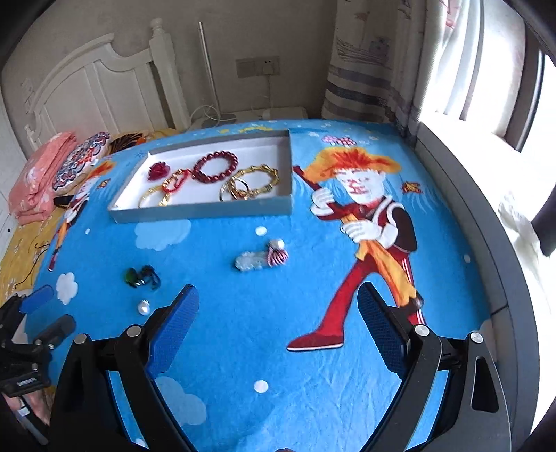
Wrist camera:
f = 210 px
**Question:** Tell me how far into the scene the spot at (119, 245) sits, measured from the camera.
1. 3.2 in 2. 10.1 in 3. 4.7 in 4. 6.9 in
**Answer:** 2. 10.1 in

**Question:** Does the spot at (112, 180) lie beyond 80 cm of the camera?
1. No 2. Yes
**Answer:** 1. No

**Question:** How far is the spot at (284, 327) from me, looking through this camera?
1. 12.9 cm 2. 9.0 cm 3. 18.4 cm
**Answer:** 3. 18.4 cm

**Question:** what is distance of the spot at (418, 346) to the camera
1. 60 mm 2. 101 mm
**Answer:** 1. 60 mm

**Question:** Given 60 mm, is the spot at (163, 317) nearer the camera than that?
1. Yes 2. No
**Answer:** 2. No

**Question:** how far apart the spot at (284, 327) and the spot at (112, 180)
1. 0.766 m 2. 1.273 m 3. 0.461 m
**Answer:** 3. 0.461 m

